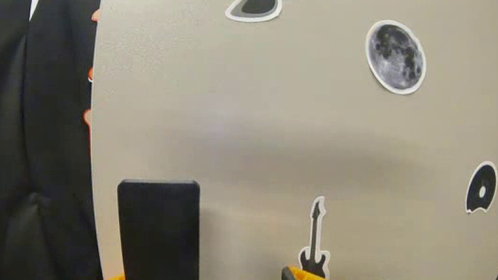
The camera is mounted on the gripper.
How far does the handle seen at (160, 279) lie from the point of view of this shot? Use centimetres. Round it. Approx. 11 cm
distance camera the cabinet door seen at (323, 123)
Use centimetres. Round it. Approx. 14 cm
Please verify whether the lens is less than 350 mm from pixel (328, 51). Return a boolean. True
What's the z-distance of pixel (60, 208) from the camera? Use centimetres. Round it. Approx. 99 cm
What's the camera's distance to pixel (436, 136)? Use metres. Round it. Approx. 0.15 m
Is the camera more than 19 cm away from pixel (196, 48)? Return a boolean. False
